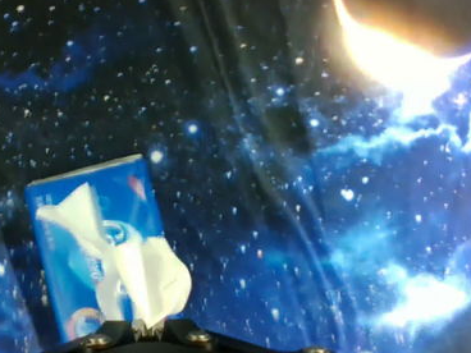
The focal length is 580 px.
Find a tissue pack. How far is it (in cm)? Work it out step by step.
Position in the image: (91, 205)
Edge pixels: (43, 263), (162, 231)
Apparent size = sqrt((162 - 43)^2 + (263 - 231)^2) = 123 px
Physical size: about 9.3 cm
Depth = focal length * physical size / apparent size = 580 * 9.3 / 123 = 43.9 cm
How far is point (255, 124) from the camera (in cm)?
48.1
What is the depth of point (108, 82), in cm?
47.2
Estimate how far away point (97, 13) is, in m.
0.468
